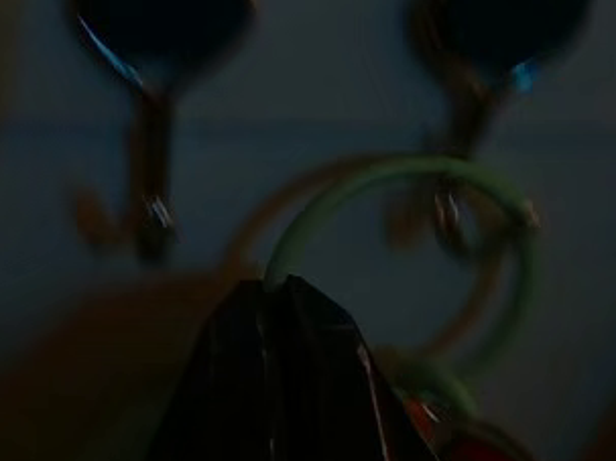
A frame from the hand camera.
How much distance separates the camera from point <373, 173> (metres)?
0.115

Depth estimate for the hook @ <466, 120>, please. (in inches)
4.6

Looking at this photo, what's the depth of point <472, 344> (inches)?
5.3

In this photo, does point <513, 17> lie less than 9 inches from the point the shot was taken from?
Yes.

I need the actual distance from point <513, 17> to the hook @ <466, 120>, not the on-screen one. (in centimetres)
1.5

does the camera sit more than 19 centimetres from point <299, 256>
No.

